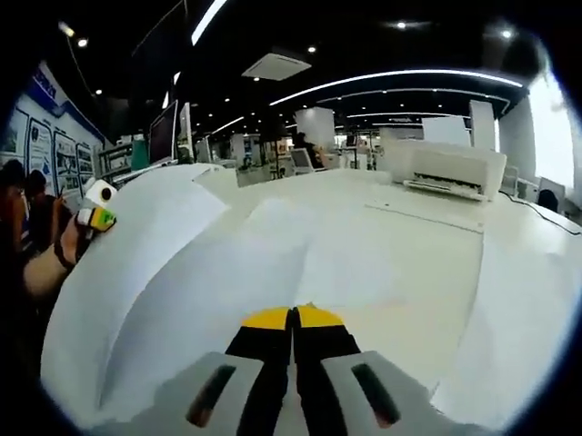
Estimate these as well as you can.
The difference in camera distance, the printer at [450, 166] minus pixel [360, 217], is eleven centimetres.
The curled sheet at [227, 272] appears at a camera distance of nineteen centimetres.
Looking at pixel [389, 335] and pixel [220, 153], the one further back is pixel [220, 153].
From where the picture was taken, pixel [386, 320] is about eleven centimetres away.
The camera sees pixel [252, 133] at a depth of four hundred seventy-nine centimetres.
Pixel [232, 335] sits eleven centimetres from the camera.
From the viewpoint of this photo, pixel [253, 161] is four hundred ninety centimetres away.
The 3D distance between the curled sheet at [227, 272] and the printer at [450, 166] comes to sixty-three centimetres.
